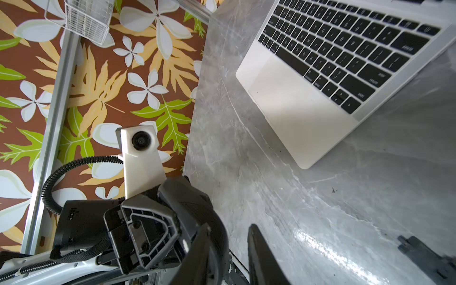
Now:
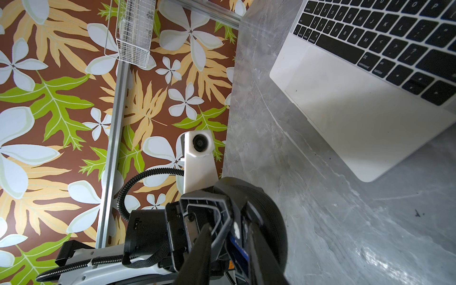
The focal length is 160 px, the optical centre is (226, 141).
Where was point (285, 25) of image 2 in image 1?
[252, 31]
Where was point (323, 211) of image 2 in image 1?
[272, 194]
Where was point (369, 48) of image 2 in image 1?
[312, 65]
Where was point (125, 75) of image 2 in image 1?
[73, 48]
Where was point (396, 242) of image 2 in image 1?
[320, 212]
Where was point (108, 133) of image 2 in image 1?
[46, 114]
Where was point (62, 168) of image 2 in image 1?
out of view
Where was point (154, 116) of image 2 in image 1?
[108, 100]
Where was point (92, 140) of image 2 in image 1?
[22, 121]
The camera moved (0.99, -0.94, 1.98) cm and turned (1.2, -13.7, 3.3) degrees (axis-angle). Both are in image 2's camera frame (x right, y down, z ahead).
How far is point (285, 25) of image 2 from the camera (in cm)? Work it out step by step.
Same point in image 1: (252, 31)
Lens distortion: small, but non-square pixels can throw off triangulation
Estimated depth ≈ 38.1 cm
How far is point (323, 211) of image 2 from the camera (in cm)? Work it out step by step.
Same point in image 1: (272, 194)
Lens distortion: small, but non-square pixels can throw off triangulation
Estimated depth ≈ 24.5 cm
